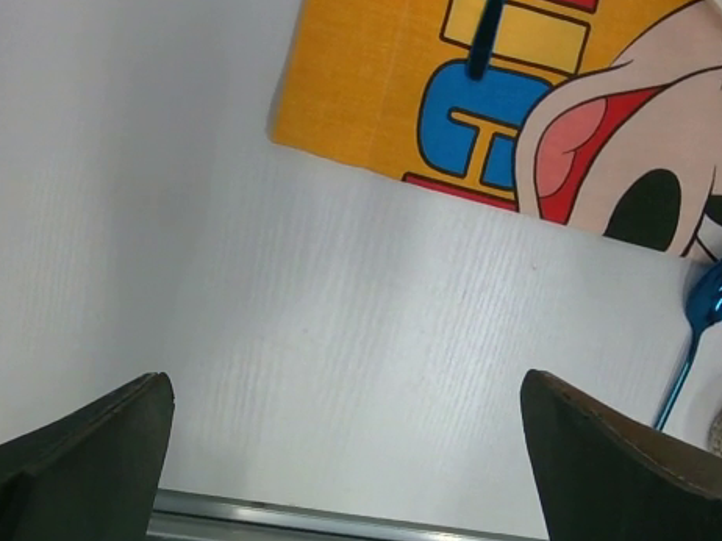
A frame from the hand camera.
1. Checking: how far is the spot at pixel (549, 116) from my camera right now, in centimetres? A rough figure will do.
about 32 cm
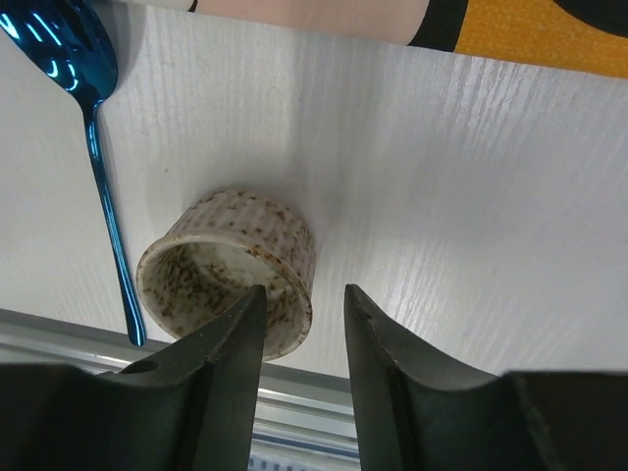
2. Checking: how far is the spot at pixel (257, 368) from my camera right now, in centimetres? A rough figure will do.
about 12 cm
